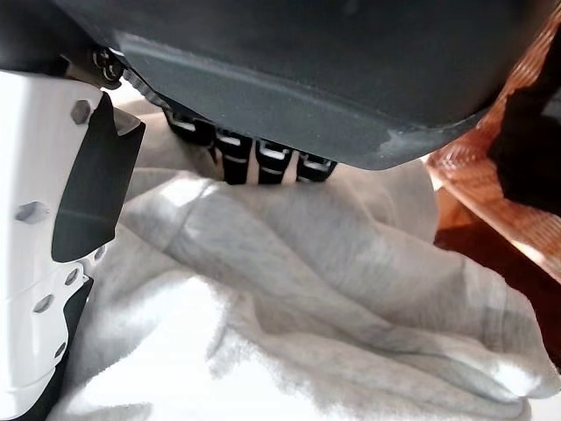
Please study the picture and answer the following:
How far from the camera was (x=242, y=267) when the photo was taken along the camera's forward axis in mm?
99

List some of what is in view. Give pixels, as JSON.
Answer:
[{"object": "cloth", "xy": [290, 290]}]
